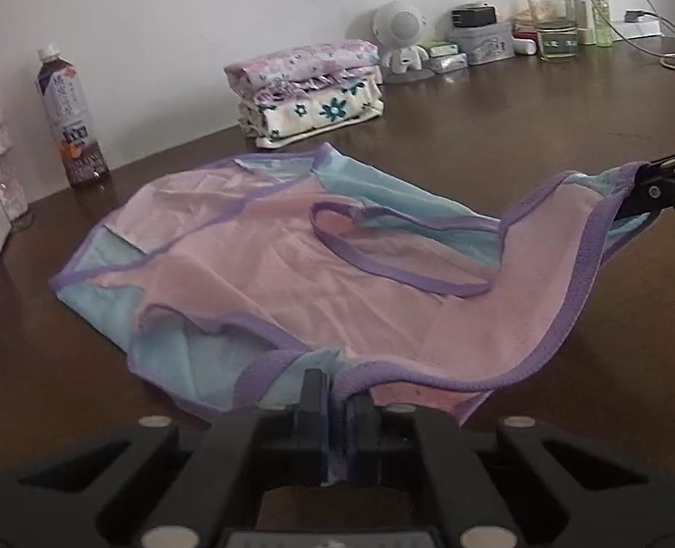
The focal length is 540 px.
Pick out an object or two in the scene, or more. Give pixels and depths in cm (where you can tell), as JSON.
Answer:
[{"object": "glass", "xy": [554, 19]}, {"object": "dark wooden table", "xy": [660, 311], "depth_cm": 24.0}, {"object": "bottle", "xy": [70, 129], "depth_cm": 67.4}]

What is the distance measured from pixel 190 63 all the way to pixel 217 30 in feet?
0.218

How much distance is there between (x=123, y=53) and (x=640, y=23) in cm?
96.7

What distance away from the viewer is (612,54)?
0.775 m

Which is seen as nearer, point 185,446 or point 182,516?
point 182,516

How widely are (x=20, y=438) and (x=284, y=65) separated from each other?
50.6 cm

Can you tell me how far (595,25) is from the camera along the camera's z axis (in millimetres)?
833

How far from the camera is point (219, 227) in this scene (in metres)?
0.426

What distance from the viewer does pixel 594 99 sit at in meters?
0.571

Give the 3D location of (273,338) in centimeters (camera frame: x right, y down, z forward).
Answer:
(-3.4, 3.4, 28.4)

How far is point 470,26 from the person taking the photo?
853mm

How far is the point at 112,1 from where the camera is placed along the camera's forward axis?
0.683 metres

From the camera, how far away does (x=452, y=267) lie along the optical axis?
31.4 cm

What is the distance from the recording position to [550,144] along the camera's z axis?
0.466 metres

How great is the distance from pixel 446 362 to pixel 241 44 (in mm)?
703

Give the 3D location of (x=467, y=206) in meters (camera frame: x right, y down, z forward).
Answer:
(0.096, -0.050, 0.390)

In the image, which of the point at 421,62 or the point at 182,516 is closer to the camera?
the point at 182,516

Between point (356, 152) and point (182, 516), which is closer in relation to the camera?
point (182, 516)
